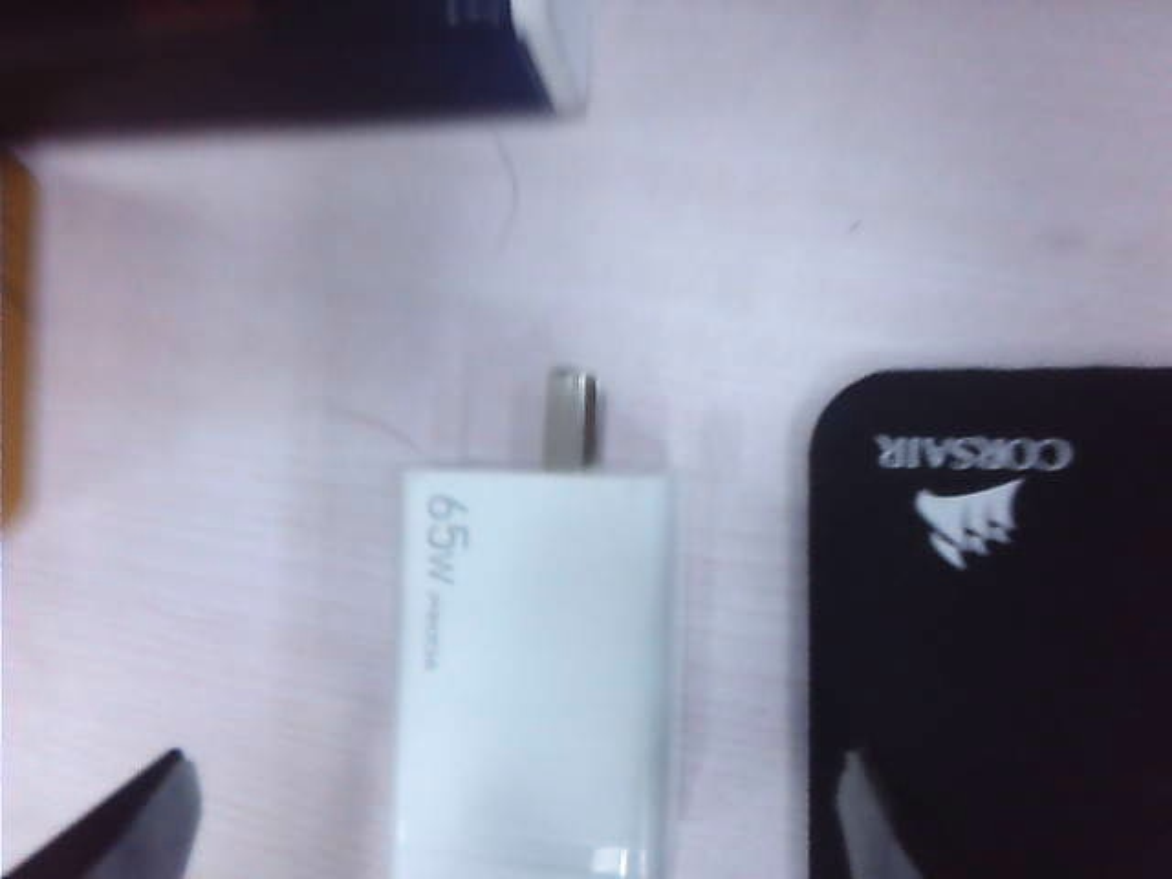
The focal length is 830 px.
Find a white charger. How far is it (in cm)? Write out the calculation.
Pixel: (535, 632)
Edge pixels: (401, 622), (672, 628)
Apparent size = √((672 - 401)² + (628 - 622)²) = 271 px
Actual size ≈ 4.4 cm
Depth = focal length × actual size / apparent size = 830 × 4.4 / 271 = 13.5 cm
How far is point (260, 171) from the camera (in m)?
0.177
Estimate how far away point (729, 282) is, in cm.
15.7
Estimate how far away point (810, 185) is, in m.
0.154
